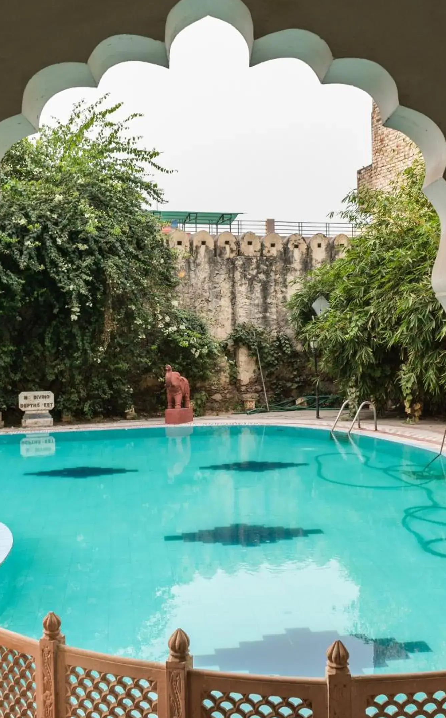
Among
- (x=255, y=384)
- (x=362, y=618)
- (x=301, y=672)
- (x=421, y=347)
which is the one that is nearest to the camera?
(x=301, y=672)

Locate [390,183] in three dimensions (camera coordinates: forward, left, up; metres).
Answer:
(16.90, -3.54, 3.70)

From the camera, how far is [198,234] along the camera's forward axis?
19296mm

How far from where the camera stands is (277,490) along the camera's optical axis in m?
10.5

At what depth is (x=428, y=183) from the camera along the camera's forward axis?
229 cm

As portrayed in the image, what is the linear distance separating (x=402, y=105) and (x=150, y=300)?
49.3 feet

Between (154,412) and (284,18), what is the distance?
15.9 metres

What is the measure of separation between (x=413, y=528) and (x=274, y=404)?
1069cm

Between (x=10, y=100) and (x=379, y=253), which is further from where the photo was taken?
(x=379, y=253)

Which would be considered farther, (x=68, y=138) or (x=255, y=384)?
(x=255, y=384)

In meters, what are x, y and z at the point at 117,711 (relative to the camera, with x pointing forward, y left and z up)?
(4.97, 0.67, -2.26)

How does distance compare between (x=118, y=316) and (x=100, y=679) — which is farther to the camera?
(x=118, y=316)

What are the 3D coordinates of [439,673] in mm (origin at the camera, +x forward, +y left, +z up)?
(2911, -814, -1182)

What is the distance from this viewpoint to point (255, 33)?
2168 mm

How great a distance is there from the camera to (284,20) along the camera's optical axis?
215 centimetres

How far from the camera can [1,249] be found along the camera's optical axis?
49.0ft

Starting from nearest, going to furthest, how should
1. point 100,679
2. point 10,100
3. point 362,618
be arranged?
point 10,100 → point 100,679 → point 362,618

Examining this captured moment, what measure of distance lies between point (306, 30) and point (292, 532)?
6.85 m

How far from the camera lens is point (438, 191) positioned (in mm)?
2245

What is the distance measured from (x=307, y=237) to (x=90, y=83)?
18.0 metres

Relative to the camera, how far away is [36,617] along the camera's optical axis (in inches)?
239

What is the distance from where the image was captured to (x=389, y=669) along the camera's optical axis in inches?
199

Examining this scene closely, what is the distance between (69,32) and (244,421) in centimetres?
1447
